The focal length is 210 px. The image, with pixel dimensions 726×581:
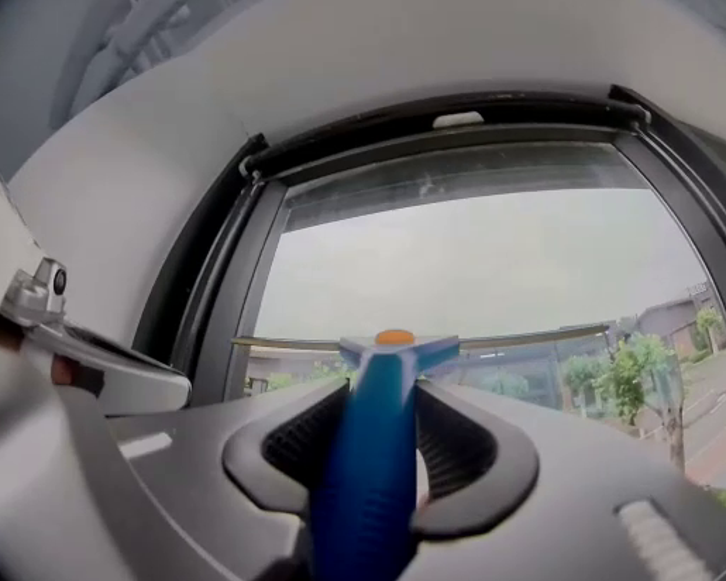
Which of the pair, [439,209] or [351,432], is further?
[439,209]

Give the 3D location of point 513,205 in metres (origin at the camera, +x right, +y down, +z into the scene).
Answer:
(0.224, -0.127, 0.256)

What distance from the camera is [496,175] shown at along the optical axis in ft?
0.953

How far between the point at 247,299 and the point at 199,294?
0.272 ft

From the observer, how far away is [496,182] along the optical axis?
0.936 feet

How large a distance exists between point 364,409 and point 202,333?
27.7 centimetres

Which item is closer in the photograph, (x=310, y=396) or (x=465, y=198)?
(x=310, y=396)

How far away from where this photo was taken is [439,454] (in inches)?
2.86

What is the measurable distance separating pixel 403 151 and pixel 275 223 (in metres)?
0.295

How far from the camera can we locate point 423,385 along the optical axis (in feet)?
0.280

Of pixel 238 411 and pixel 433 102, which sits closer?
pixel 238 411

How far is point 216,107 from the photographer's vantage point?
320 mm

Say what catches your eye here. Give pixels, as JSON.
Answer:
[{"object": "blue handle", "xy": [368, 473]}]

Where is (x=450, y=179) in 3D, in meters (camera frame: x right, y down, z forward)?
(0.149, -0.192, 0.320)

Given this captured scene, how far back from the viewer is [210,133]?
323mm

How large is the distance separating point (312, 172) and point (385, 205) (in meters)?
0.197

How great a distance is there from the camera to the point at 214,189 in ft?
1.056

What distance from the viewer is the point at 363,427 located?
0.075 meters
